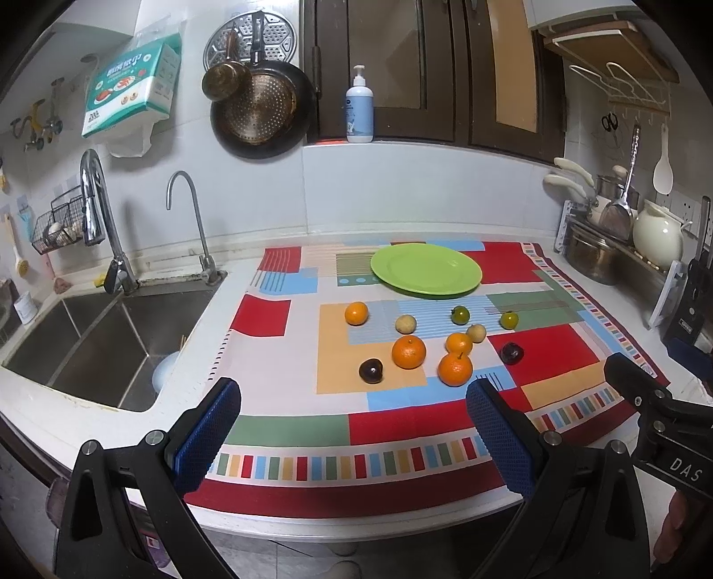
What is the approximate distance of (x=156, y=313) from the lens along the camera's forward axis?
21.71 inches

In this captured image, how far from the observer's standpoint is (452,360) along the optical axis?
28.5 cm

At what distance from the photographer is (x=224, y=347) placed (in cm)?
33.4

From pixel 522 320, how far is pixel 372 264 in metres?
0.293

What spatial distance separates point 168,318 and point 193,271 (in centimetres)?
13.3

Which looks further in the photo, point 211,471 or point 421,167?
point 421,167

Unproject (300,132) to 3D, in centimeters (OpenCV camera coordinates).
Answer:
(-10.8, -34.6, 47.3)

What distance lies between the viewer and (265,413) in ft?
0.874

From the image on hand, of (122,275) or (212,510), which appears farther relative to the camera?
(122,275)

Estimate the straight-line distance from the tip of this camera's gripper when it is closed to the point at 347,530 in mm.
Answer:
152

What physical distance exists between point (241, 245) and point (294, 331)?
33.5 cm

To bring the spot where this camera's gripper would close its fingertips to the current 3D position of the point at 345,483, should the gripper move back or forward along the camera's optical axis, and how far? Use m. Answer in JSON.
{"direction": "forward", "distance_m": 0.071}

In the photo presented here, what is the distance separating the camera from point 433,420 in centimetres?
25.7

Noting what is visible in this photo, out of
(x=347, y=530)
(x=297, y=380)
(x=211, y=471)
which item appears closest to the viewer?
(x=347, y=530)

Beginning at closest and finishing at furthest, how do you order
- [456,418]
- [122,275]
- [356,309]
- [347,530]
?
[347,530], [456,418], [356,309], [122,275]

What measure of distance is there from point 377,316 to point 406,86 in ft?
1.839

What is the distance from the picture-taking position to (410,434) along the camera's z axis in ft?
0.802

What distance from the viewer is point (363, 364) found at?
30.4 centimetres

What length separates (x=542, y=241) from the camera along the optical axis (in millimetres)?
643

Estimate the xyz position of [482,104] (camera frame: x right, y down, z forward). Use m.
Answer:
(0.332, -0.508, 0.507)

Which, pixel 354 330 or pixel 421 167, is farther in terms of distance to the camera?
pixel 421 167

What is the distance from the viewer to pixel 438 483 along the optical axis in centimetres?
19.6

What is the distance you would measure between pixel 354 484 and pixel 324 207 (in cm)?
54.2

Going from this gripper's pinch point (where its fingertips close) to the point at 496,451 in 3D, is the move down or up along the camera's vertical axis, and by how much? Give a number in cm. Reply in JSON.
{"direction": "down", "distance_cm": 1.7}

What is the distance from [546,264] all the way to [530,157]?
32.1 cm

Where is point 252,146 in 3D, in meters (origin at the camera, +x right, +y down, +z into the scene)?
(-0.206, -0.318, 0.465)

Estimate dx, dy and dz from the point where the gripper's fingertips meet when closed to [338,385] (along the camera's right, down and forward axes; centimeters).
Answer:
(-1.6, 6.0, 17.1)
